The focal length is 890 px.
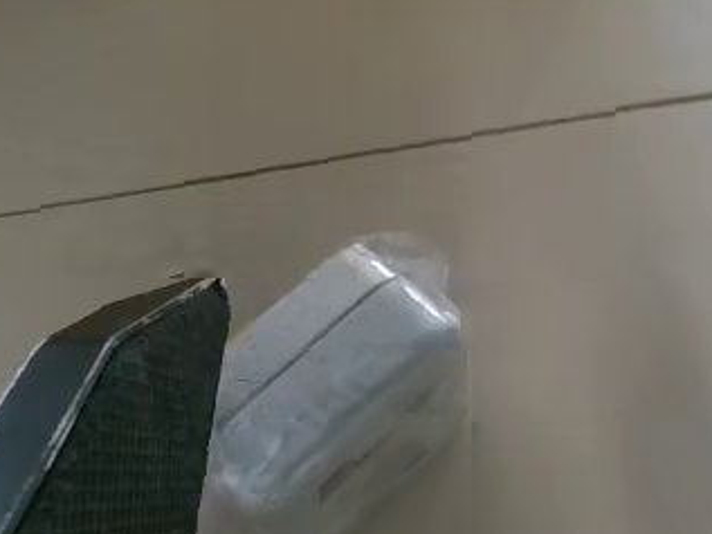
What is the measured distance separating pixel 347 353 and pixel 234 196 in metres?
0.079

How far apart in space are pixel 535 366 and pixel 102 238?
98mm

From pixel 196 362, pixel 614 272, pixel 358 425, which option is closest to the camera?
pixel 196 362

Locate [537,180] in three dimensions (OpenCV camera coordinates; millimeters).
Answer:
(39, -19, 188)

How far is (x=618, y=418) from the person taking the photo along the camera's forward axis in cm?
15.4

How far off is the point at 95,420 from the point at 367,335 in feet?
0.211

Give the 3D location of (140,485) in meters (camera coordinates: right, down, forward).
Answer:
(-0.018, 0.018, 0.077)

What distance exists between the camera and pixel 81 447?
67 mm

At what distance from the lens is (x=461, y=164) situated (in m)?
0.193

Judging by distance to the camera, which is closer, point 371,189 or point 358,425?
point 358,425

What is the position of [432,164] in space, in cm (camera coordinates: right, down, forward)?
(1.7, -2.3, 19.5)

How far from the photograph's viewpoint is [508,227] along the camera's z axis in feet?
0.596

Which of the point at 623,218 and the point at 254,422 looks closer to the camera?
the point at 254,422

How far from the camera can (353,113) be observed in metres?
0.207

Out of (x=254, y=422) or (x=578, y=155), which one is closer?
(x=254, y=422)

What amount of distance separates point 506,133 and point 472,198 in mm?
20

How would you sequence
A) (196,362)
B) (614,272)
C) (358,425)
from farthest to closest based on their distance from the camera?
(614,272), (358,425), (196,362)

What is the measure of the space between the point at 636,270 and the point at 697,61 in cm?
6.2

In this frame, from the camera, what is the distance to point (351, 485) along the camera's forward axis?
0.445 feet

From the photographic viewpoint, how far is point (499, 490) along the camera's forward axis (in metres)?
0.151

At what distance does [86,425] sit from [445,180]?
0.436ft

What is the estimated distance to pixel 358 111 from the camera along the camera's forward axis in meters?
0.206

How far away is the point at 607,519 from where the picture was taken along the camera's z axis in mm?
145
